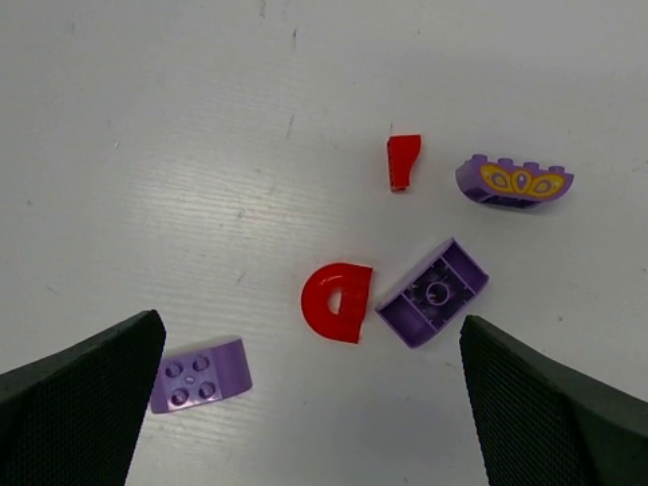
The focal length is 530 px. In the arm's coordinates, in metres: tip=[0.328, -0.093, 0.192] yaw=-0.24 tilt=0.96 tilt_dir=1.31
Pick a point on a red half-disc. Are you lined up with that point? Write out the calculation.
Red half-disc: at (338, 301)
Going straight down, the gripper lands at: (312, 311)
Gap right in the picture ~ 0.015 m
Gap up in the picture ~ 0.006 m
Picture right, in the arm's axes = (cos(yaw), sin(yaw)) = (cos(-0.24), sin(-0.24)) = (0.971, -0.238)
Picture up, in the arm's axes = (-sin(yaw), cos(yaw)) = (0.238, 0.971)
Move = gap right * picture right + gap up * picture up = 0.015 * (0.971, -0.238) + 0.006 * (0.238, 0.971) = (0.016, 0.002) m
Goal = tip + move = (0.328, -0.093) + (0.016, 0.002) = (0.344, -0.091) m
Length of the move = sqrt(0.016**2 + 0.002**2) = 0.016 m
Lined up (within 0.02 m)? 0.016 < 0.02, so yes
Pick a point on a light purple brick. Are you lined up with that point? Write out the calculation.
Light purple brick: at (200, 378)
Going straight down, the gripper lands at: (312, 311)
Gap right in the picture ~ -0.065 m
Gap up in the picture ~ -0.040 m
Picture right, in the arm's axes = (cos(yaw), sin(yaw)) = (cos(-0.24), sin(-0.24)) = (0.971, -0.238)
Picture up, in the arm's axes = (-sin(yaw), cos(yaw)) = (0.238, 0.971)
Move = gap right * picture right + gap up * picture up = -0.065 * (0.971, -0.238) + (-0.040) * (0.238, 0.971) = (-0.073, -0.023) m
Goal = tip + move = (0.328, -0.093) + (-0.073, -0.023) = (0.255, -0.116) m
Length of the move = sqrt((-0.073)**2 + (-0.023)**2) = 0.077 m
Lined up (within 0.02 m)? 0.077 >= 0.02, so no
